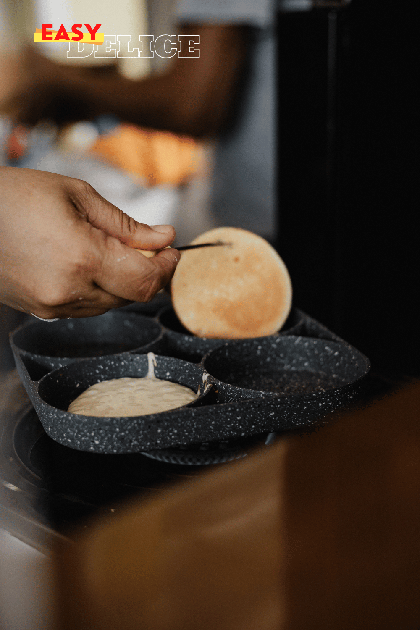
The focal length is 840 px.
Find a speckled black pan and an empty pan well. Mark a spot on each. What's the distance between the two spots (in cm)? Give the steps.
Speckled black pan: pixel (213, 411), depth: about 44.3 cm
Empty pan well: pixel (286, 365), depth: about 54.0 cm
Offset in the image plane: about 5.1 cm
Depth offset = 54.0 - 44.3 = 9.7 cm
Total distance = sqrt(offset in the image plane^2 + depth offset^2) = sqrt(5.1^2 + 9.7^2) = 11.0 cm
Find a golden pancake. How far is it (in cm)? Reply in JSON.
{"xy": [231, 287], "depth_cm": 56.3}
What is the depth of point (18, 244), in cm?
43.0
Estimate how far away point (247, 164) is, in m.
0.65
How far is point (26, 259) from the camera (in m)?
0.43
